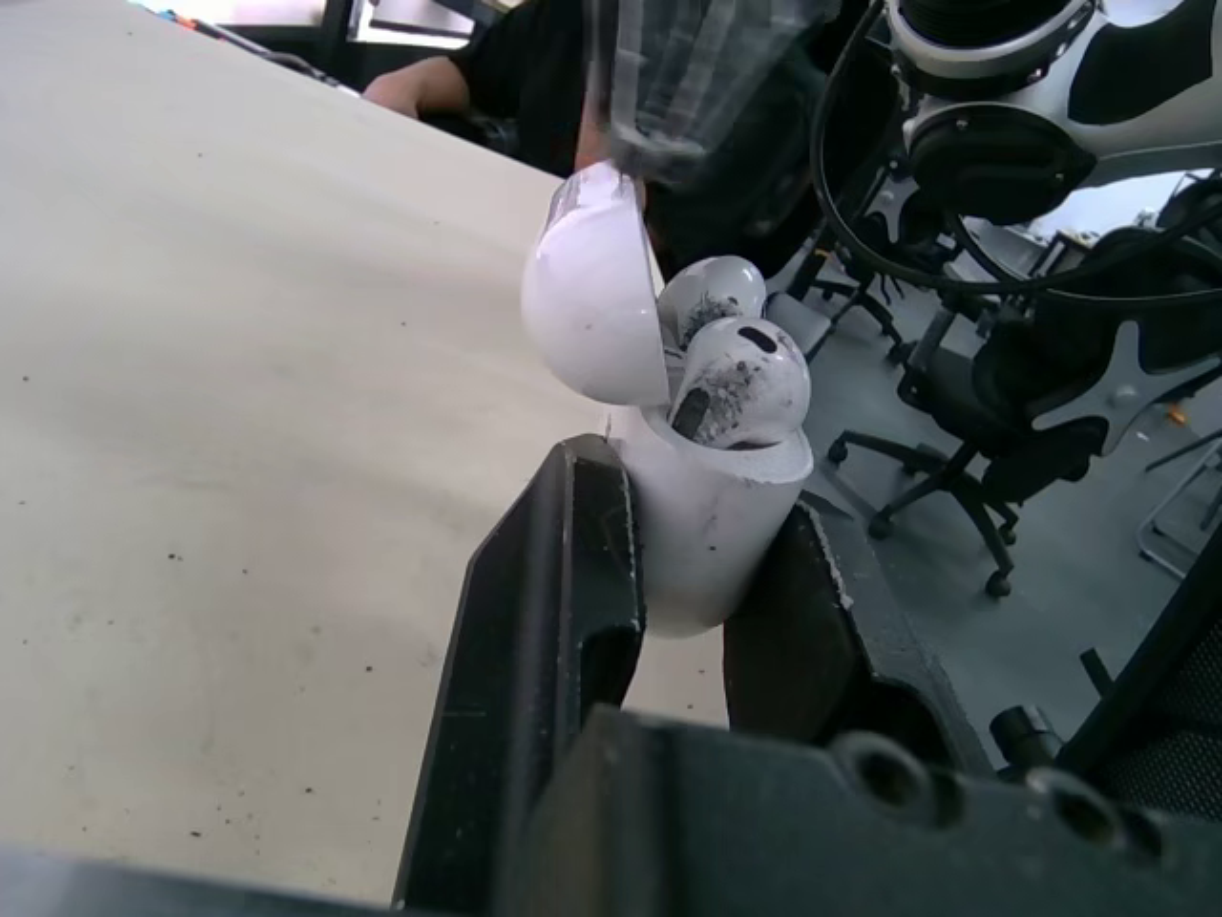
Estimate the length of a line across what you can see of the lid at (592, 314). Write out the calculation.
Actual span ≈ 2.5 cm
Edges: (582, 170), (598, 400)
Span in the image = √((598 - 582)² + (400 - 170)²) = 231 px
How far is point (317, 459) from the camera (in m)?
0.228
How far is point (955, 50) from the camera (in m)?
0.270
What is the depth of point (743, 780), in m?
0.047
